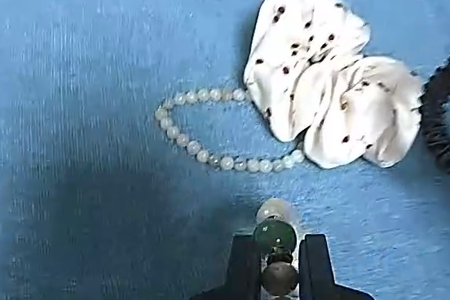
**In the image, should the blue cloth at column 37, row 15 move up or down to reach the white spotted scrunchie?**
Down

**Which side is the blue cloth at column 37, row 15 on compared to the white spotted scrunchie in the image, right or left?**
Left

